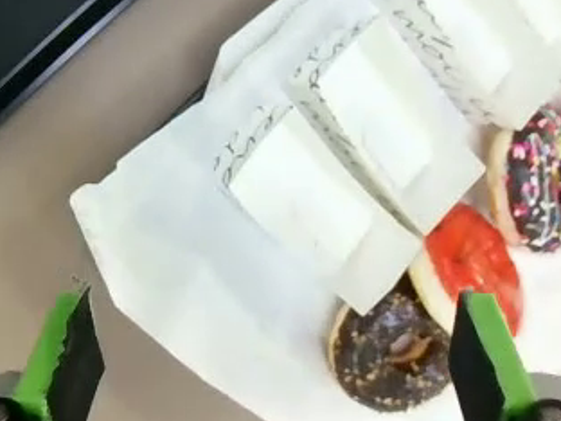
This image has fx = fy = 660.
Would you mind estimating how wide the chocolate donut at (387, 351) is? (in cm) Answer in JSON. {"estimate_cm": 5.9}
Can you tell how far the chocolate donut at (387, 351) is from the camera? (in cm) Answer in JSON. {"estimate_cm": 31.6}
